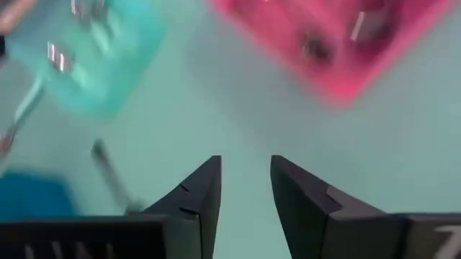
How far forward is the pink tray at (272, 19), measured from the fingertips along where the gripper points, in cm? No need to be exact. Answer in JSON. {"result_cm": 23}
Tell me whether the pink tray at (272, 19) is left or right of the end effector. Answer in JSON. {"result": "right"}
